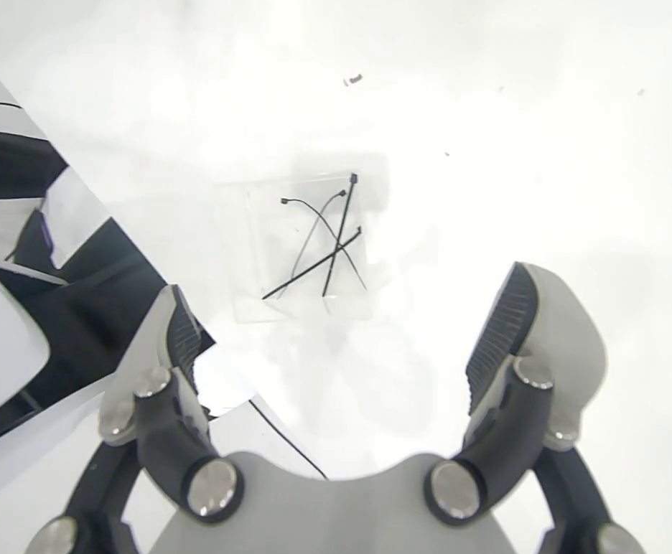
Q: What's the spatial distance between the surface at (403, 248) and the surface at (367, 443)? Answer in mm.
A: 161
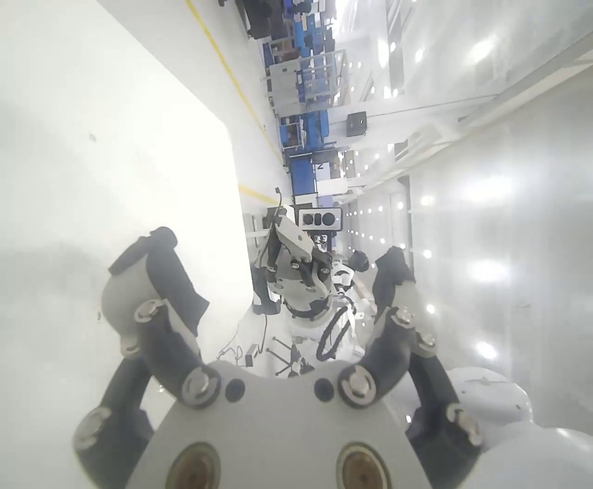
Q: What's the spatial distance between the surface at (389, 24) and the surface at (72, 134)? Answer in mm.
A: 6960
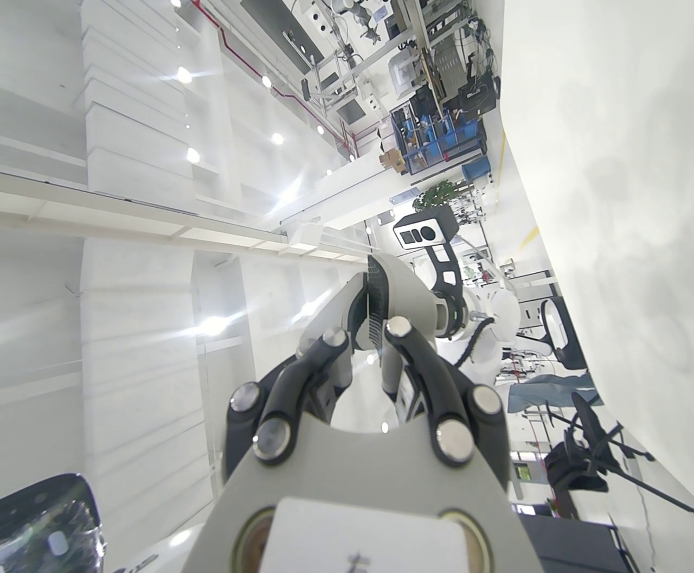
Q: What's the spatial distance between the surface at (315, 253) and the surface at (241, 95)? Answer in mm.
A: 3623
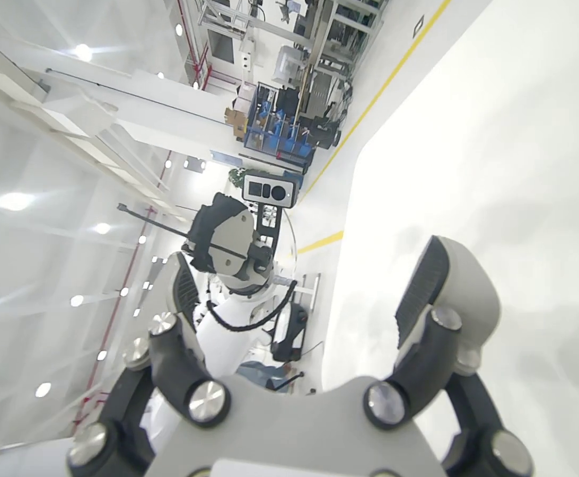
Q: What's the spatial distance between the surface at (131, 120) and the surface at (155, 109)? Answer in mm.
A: 466
